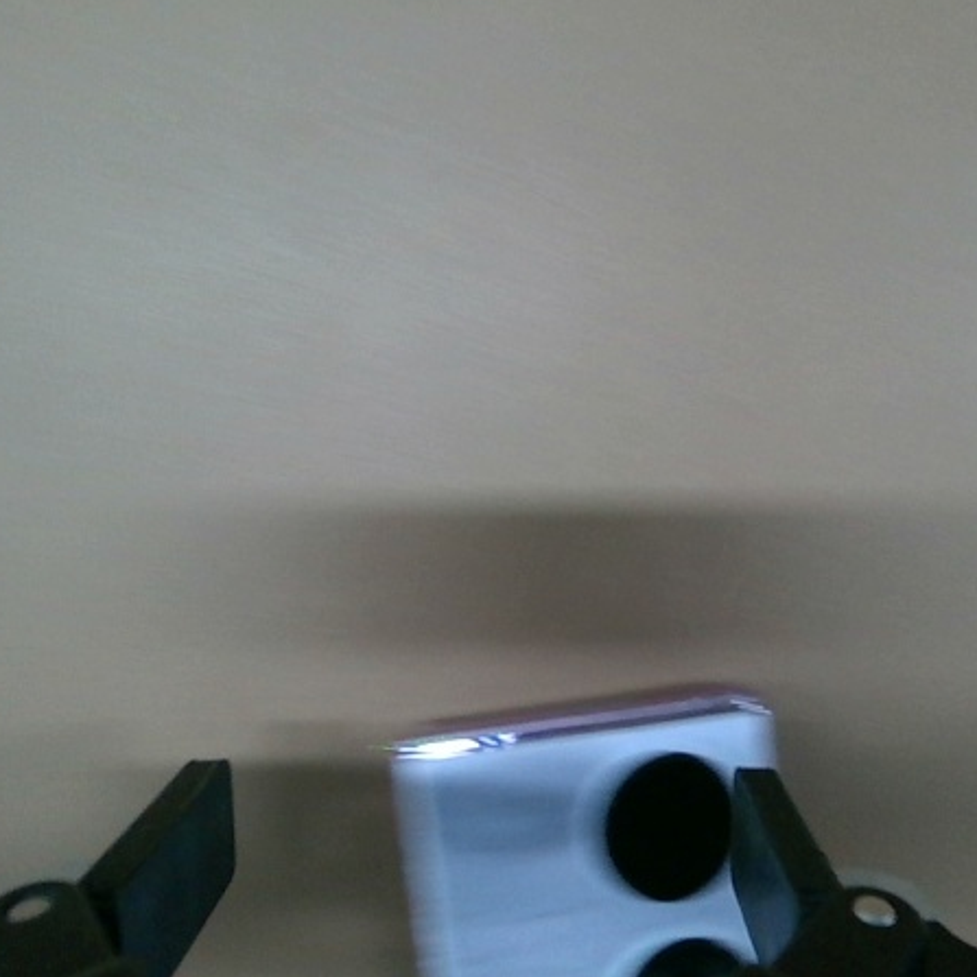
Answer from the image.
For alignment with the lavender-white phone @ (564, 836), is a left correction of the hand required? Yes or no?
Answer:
No.
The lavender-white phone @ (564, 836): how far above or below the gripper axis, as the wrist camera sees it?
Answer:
1 cm down in the wrist view.
